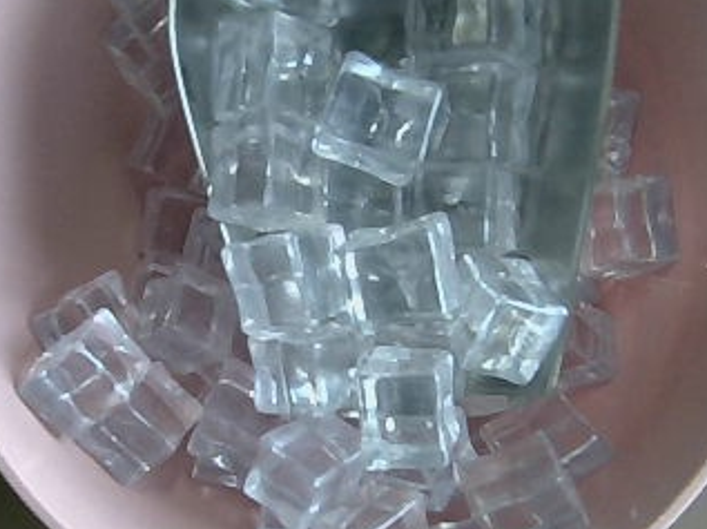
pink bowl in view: True
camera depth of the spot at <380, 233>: 24.2 centimetres
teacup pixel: Not in frame
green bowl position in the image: No green bowl visible
